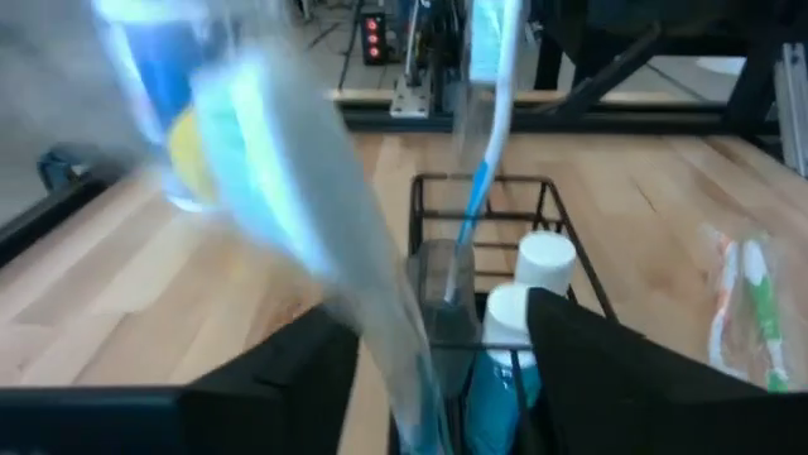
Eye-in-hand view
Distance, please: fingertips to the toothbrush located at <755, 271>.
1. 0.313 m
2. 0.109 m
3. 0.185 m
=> 1. 0.313 m
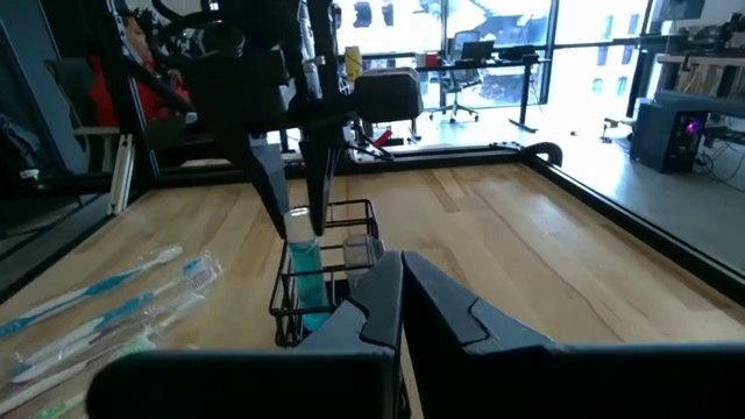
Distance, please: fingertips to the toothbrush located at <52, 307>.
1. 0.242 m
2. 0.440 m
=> 2. 0.440 m
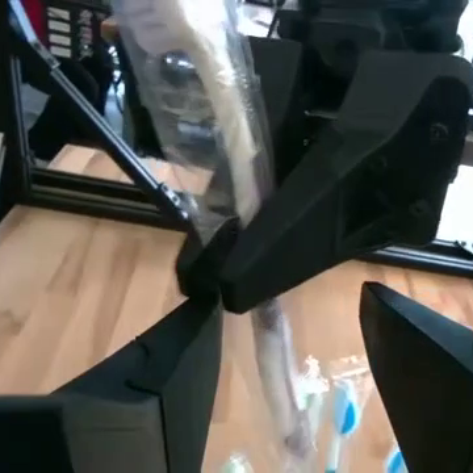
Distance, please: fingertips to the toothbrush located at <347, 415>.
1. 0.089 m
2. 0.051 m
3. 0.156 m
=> 3. 0.156 m
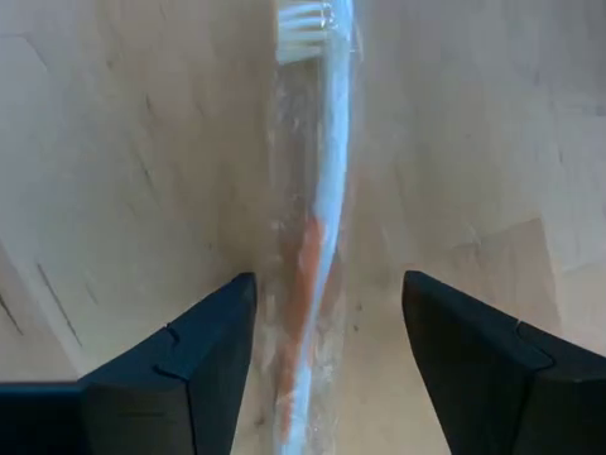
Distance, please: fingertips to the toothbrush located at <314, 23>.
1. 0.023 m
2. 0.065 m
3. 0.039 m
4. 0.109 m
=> 2. 0.065 m
